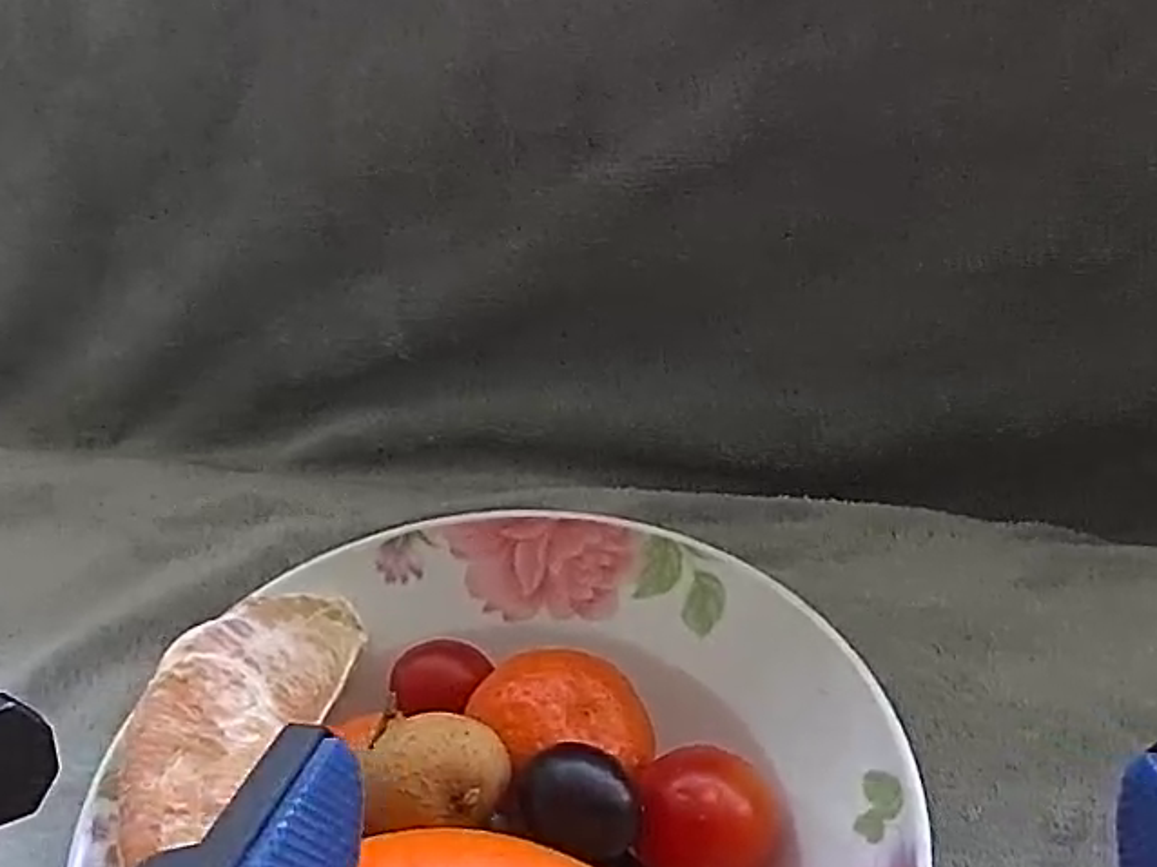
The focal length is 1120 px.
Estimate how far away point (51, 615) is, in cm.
28.9
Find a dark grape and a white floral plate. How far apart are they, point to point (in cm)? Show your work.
Dark grape: at (581, 793), depth ≈ 19.5 cm
White floral plate: at (871, 720), depth ≈ 22.3 cm
Offset across the image ≈ 5.6 cm
Depth offset = 22.3 − 19.5 = 2.8 cm
Distance = √(offset across the image² + depth offset²) = √(5.6² + 2.8²) = 6.3 cm
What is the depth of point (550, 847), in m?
0.196
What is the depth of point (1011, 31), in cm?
23.5
